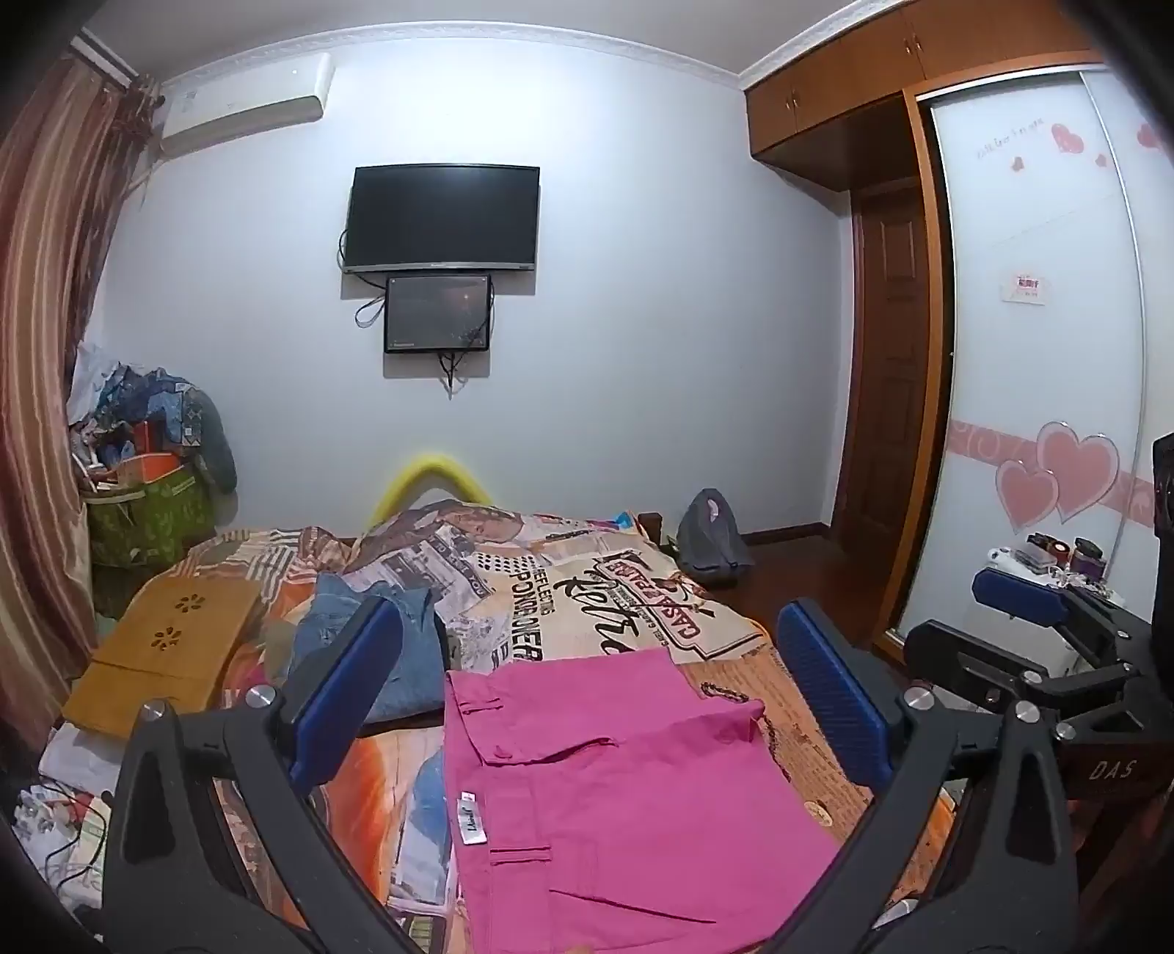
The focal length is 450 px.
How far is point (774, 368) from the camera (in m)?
2.060
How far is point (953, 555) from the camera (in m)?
1.042
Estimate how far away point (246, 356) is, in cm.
134.0
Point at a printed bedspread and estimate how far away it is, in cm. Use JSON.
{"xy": [519, 584], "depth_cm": 83.3}
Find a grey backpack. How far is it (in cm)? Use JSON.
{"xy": [715, 555], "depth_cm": 178.8}
